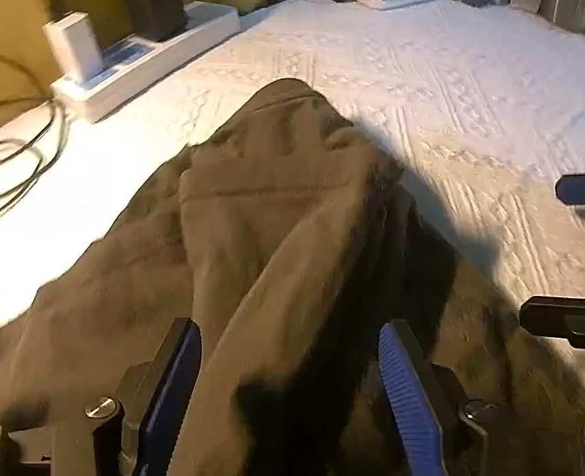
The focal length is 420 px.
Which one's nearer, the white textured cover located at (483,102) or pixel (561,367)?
The closer one is pixel (561,367).
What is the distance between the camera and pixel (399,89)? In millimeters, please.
That's 299 millimeters.
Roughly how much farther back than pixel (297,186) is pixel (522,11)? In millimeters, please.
174 millimeters behind.
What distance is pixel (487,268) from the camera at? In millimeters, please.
203 millimeters from the camera.
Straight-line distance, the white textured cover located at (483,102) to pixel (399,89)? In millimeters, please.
I'd say 67 millimeters.
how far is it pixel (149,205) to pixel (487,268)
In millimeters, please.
Roughly 192 millimeters in a straight line.
